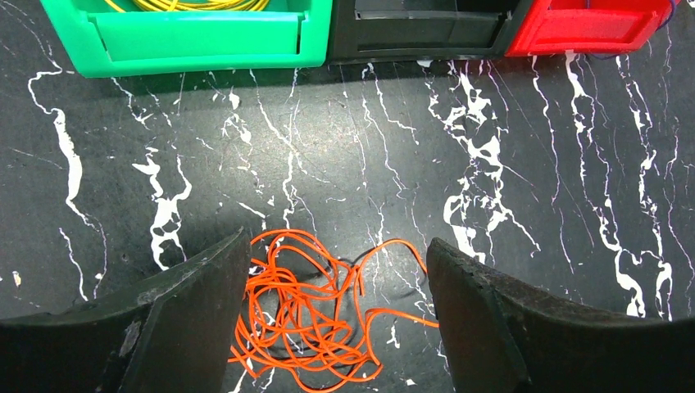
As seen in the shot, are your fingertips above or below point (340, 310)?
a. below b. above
b. above
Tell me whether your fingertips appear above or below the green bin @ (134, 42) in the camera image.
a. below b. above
a. below
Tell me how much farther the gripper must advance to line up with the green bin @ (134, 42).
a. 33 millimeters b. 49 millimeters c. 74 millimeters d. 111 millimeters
c. 74 millimeters
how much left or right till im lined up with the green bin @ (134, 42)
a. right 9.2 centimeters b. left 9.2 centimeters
b. left 9.2 centimeters
